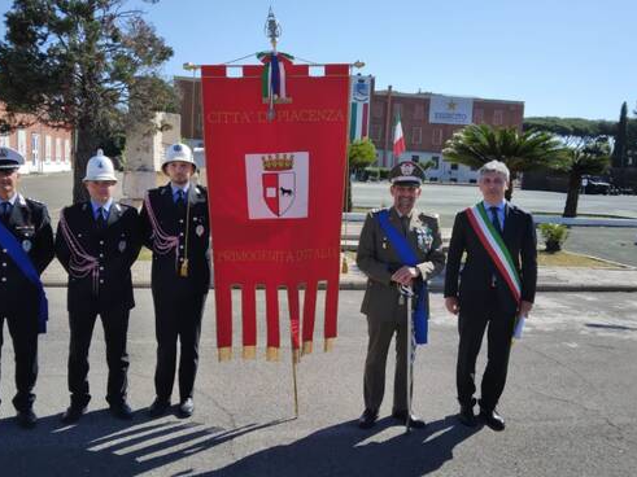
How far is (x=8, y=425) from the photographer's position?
4343 millimetres

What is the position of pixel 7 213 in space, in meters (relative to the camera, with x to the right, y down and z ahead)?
(-2.09, -0.17, 4.21)

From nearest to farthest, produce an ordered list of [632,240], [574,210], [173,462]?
[173,462]
[632,240]
[574,210]

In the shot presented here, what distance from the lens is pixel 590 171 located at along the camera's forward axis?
70.4 ft

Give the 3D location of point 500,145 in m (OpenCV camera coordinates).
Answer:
(4.56, -2.34, 16.35)

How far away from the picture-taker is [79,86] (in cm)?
1123

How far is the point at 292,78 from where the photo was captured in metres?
4.47

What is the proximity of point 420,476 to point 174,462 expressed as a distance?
1.52 meters

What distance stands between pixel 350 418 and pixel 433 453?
76cm

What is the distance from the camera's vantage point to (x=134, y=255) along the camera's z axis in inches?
182

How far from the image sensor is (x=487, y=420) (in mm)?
4765

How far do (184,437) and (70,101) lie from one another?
8.58 meters

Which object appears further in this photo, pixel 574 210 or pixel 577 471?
pixel 574 210

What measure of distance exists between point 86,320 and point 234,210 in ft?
4.24

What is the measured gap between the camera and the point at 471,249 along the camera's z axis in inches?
185

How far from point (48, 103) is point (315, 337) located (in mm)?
7222

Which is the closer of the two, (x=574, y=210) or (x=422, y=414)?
(x=422, y=414)

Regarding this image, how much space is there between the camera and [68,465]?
3823 millimetres

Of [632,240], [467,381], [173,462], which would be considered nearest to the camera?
[173,462]

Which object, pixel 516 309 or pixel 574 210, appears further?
pixel 574 210

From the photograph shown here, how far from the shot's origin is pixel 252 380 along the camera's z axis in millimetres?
5561

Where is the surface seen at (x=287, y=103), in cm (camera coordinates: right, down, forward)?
(-22, -95, 446)

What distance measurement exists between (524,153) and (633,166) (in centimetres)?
7093
